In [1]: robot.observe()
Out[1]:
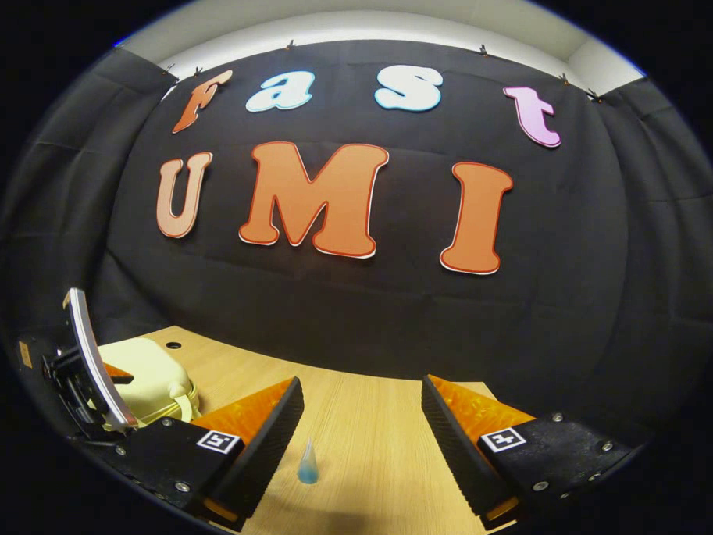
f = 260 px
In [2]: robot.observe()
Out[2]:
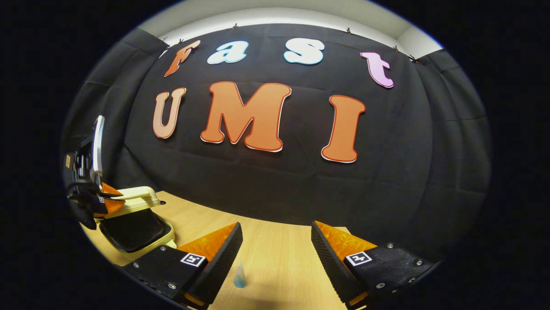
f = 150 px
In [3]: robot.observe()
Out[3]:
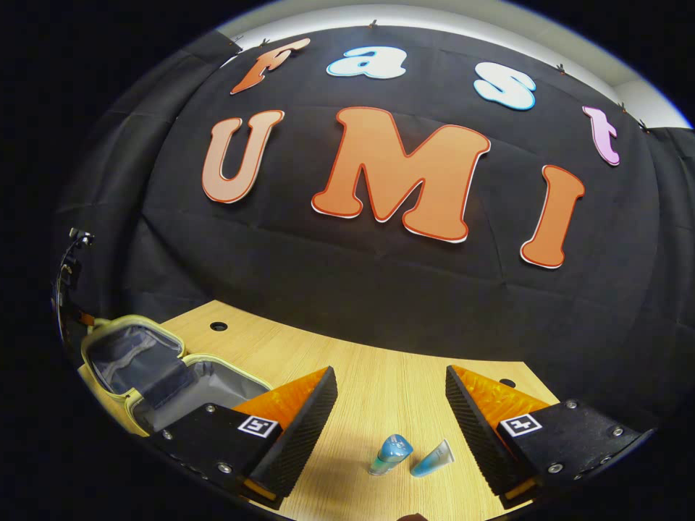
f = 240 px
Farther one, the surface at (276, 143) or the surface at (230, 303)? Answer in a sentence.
From the camera's viewpoint, the farther of the surface at (276, 143) and the surface at (230, 303) is the surface at (230, 303).
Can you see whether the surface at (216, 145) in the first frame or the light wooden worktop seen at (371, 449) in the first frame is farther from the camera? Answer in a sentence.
Between the surface at (216, 145) in the first frame and the light wooden worktop seen at (371, 449) in the first frame, the more distant from the lens is the surface at (216, 145) in the first frame.
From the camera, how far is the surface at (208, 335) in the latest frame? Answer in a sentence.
From the lens, the surface at (208, 335) in the latest frame is about 0.532 metres away.
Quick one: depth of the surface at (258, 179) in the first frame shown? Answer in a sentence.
Measured from the camera, the surface at (258, 179) in the first frame shown is 0.580 metres away.
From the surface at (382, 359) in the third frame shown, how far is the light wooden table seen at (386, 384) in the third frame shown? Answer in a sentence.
The Euclidean distance from the surface at (382, 359) in the third frame shown to the light wooden table seen at (386, 384) in the third frame shown measures 0.107 metres.
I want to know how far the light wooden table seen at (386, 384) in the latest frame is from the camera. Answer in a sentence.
Looking through the camera, the light wooden table seen at (386, 384) in the latest frame is about 0.469 metres away.
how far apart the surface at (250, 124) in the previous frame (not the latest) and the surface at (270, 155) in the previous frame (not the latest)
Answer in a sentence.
Between the surface at (250, 124) in the previous frame (not the latest) and the surface at (270, 155) in the previous frame (not the latest), the distance is 0.160 metres.
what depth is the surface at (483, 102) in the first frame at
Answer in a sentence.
Looking through the camera, the surface at (483, 102) in the first frame is about 0.476 metres away.
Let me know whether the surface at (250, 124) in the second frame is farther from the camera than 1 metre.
no
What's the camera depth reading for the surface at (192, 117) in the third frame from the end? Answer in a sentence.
The distance from the camera to the surface at (192, 117) in the third frame from the end is 0.604 metres.
